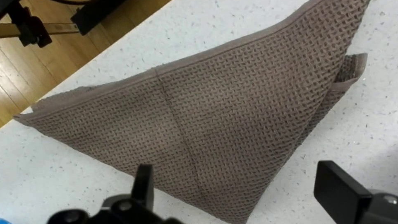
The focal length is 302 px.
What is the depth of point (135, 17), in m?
1.105
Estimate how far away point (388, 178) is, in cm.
29.6
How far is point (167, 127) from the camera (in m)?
0.287
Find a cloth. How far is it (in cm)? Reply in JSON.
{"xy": [199, 118], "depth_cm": 28.0}
